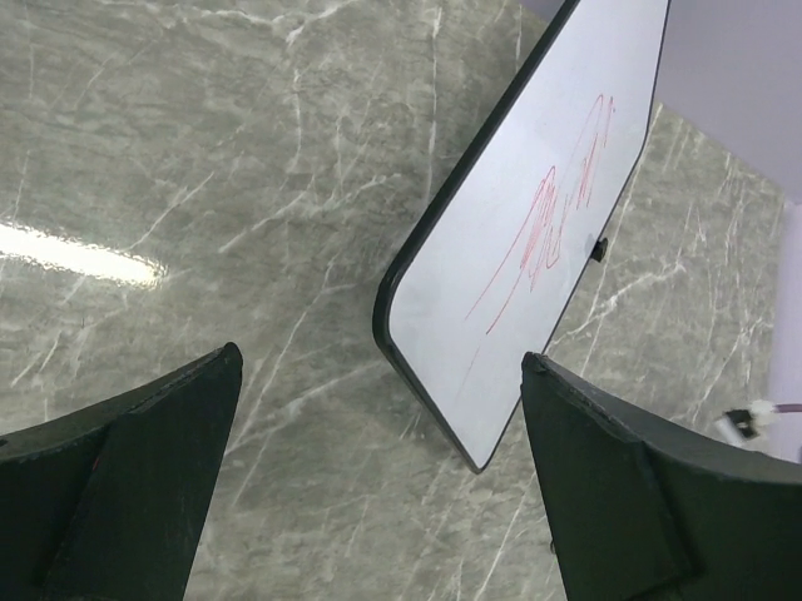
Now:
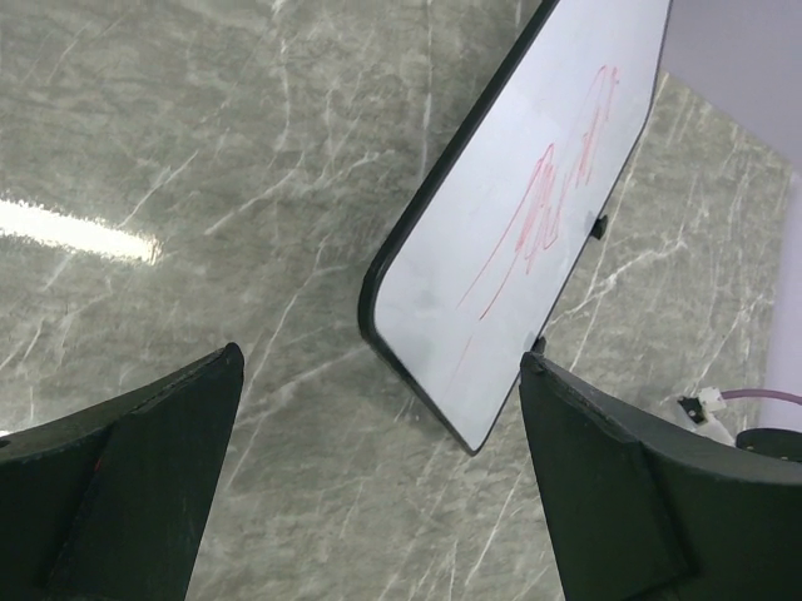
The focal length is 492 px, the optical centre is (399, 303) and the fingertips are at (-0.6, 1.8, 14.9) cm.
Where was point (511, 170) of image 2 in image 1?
[515, 191]
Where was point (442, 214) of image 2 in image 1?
[451, 230]
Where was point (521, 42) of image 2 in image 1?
[523, 73]
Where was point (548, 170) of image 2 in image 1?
[550, 191]
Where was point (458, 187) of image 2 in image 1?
[465, 205]
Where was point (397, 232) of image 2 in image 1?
[410, 244]
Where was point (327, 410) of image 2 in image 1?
[334, 426]
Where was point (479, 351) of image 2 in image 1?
[485, 366]
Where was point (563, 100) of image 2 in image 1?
[563, 127]
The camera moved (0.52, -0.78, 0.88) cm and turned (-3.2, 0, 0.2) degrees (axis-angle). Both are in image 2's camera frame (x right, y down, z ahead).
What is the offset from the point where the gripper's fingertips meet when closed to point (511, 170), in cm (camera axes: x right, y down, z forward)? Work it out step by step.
Same point in image 1: (515, 191)
Lens distortion: small
Without the rotation = (515, 191) rotated by (3.2, 0, -0.2) degrees = (516, 161)
Shift in y = 161 - 170 = -9 px, too small to triangulate
Depth by eye ≈ 25.4 cm
Right of the camera = (x - centre x) · depth / focal length = (511 - 399) · 25.4 / 492 = 5.8 cm
Down from the camera = (y - centre y) · depth / focal length = (170 - 303) · 25.4 / 492 = -6.9 cm
Offset = (right, down, depth) - fingertips = (5.8, -6.9, 25.4) - (-0.6, 1.8, 14.9) = (6.4, -8.7, 10.5) cm
If I closed now, would that point be between the fingertips? no
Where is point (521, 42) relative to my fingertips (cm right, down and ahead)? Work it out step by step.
Same point in image 1: (523, 73)
Lens distortion: small
Without the rotation = (523, 73) rotated by (3.2, 0, -0.2) degrees = (526, 38)
Shift in x = 526 - 521 = 5 px, too small to triangulate
Depth by eye ≈ 21.6 cm
Right of the camera = (x - centre x) · depth / focal length = (521 - 399) · 21.6 / 492 = 5.4 cm
Down from the camera = (y - centre y) · depth / focal length = (42 - 303) · 21.6 / 492 = -11.5 cm
Offset = (right, down, depth) - fingertips = (5.4, -11.5, 21.6) - (-0.6, 1.8, 14.9) = (6.0, -13.3, 6.7) cm
If I closed now, would that point be between the fingertips? no
